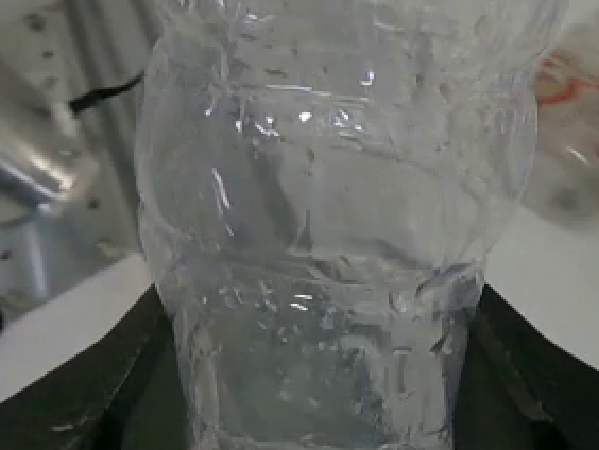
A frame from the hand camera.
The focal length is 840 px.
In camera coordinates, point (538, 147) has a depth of 353 mm.
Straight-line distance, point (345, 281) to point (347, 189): 13 mm.
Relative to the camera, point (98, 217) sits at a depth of 466 mm.
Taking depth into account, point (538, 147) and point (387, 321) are 257 mm apart.
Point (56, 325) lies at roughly 453 mm from the camera.
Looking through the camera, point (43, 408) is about 91 mm away.
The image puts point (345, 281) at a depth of 115 mm.
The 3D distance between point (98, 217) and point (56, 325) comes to 62 mm.
